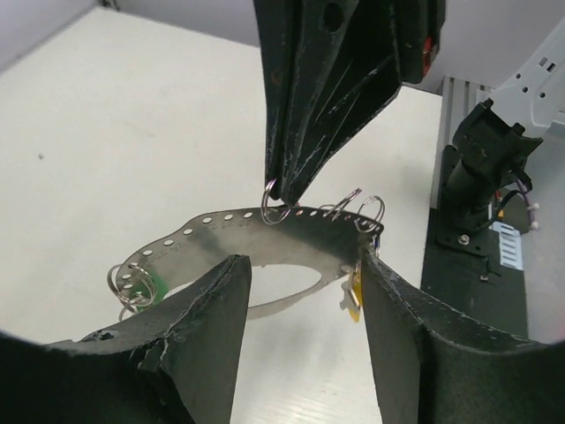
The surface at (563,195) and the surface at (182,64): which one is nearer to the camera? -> surface at (563,195)
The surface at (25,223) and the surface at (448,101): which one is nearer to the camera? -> surface at (25,223)
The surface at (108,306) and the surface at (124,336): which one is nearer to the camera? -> surface at (124,336)
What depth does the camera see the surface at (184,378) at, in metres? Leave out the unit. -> 0.076
